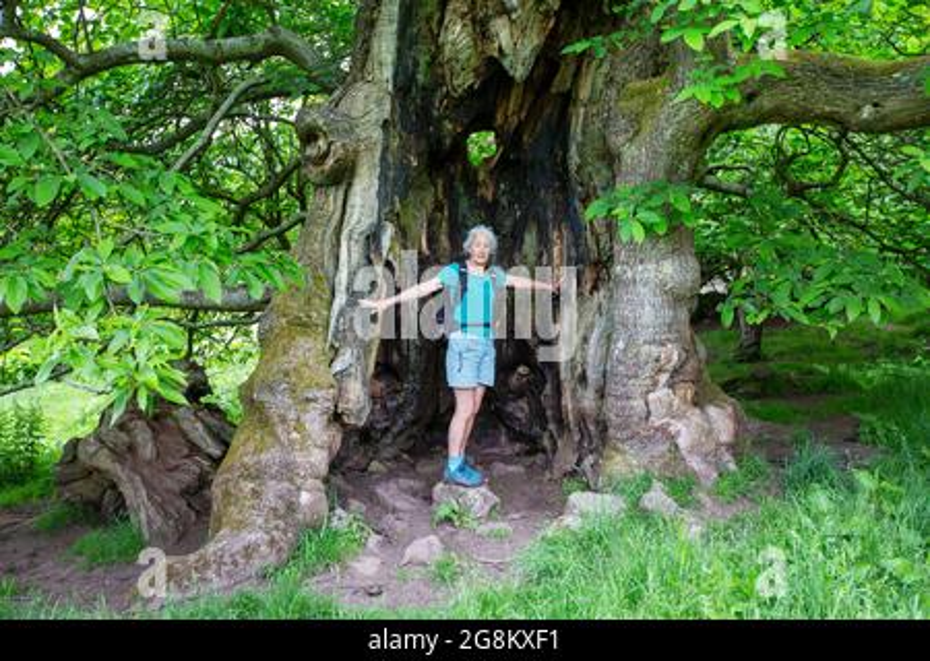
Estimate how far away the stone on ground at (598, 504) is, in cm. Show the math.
Opposite edges: (565, 504), (625, 504)
Real size ~ 35.7 cm
Size in the image = 625 - 565 = 60 px
Focal length ~ 880 px
Depth = focal length * real size / size in the image = 880 * 35.7 / 60 = 523.6 cm
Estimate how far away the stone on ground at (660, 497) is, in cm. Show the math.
Opposite edges: (652, 481), (678, 514)
Real size ~ 24.5 cm
Size in the image = sqrt((678 - 652)**2 + (514 - 481)**2) = 42 px
Depth = focal length * real size / size in the image = 880 * 24.5 / 42 = 513.3 cm
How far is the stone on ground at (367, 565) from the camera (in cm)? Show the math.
Opposite edges: (349, 565), (381, 565)
Real size ~ 17.6 cm
Size in the image = 381 - 349 = 32 px
Depth = focal length * real size / size in the image = 880 * 17.6 / 32 = 484.0 cm
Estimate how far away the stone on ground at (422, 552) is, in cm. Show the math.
Opposite edges: (404, 551), (444, 551)
Real size ~ 22.4 cm
Size in the image = 444 - 404 = 40 px
Depth = focal length * real size / size in the image = 880 * 22.4 / 40 = 492.8 cm
